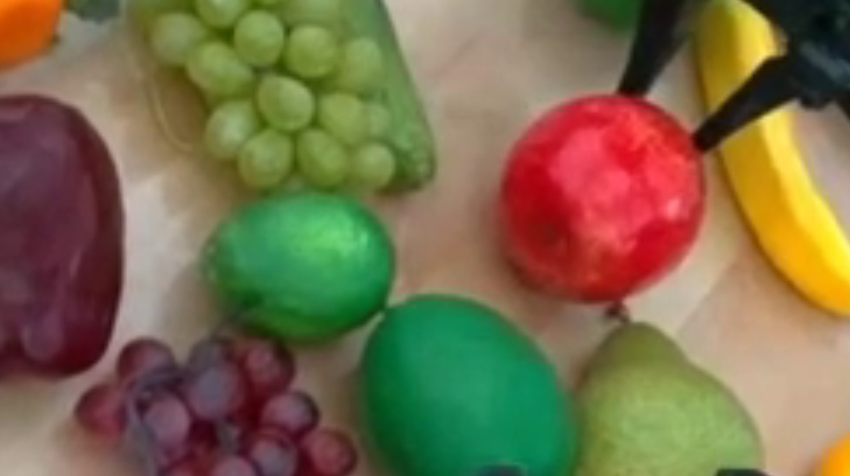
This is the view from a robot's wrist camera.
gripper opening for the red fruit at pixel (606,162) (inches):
2.9
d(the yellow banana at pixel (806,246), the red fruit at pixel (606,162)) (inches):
7.0
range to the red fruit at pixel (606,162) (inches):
15.6
